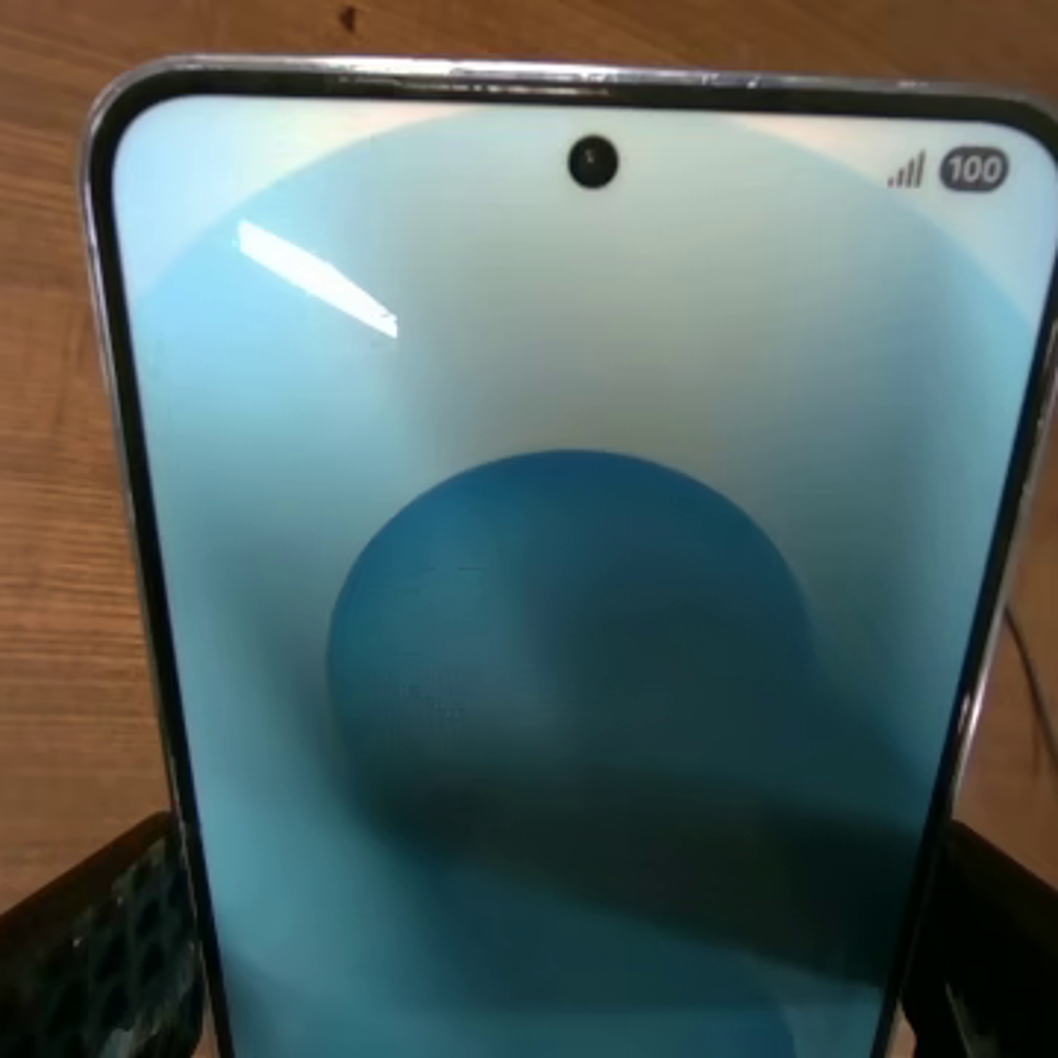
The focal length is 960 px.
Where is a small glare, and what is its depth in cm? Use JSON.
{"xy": [280, 254], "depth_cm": 7.0}
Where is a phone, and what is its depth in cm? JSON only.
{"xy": [580, 336], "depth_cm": 7.1}
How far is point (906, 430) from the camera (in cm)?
7.4
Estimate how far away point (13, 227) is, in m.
0.26
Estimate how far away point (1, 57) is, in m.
0.26
